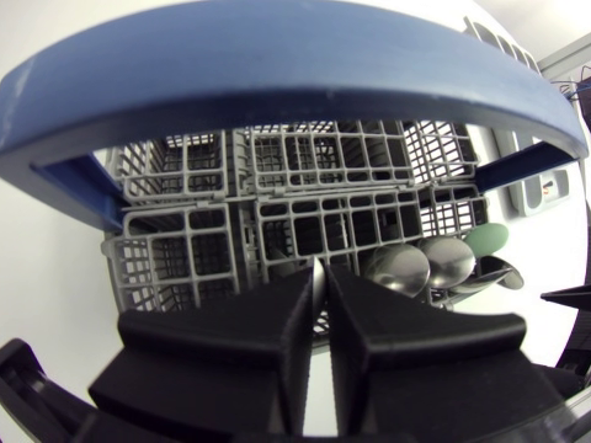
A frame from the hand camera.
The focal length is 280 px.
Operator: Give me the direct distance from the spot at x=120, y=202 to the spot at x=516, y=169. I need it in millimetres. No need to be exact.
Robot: 208
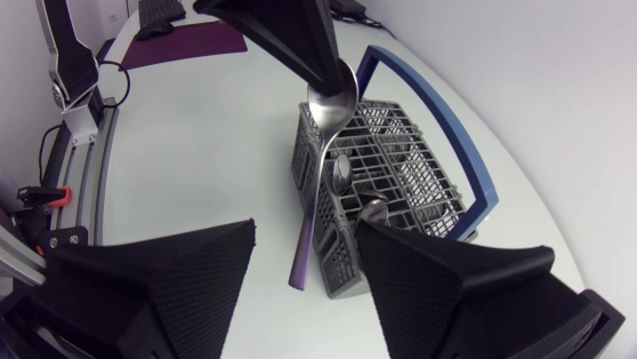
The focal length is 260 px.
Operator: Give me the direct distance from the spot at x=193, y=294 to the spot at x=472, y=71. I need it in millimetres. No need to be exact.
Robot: 815
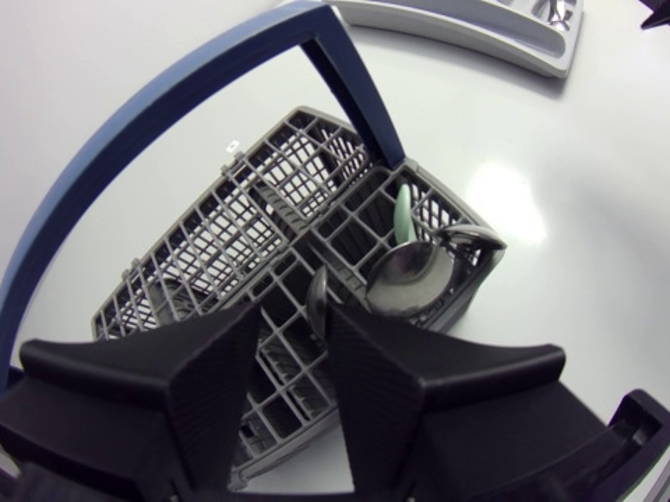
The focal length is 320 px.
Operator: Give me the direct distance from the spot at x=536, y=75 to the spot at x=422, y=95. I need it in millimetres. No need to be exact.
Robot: 150
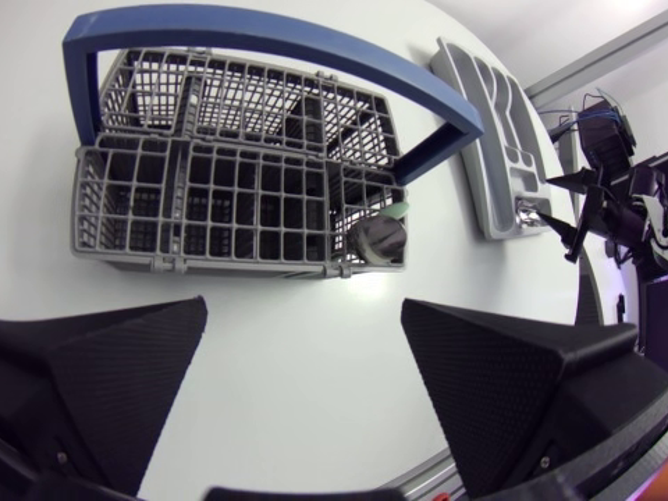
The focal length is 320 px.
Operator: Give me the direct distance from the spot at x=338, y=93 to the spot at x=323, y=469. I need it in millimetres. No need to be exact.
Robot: 374
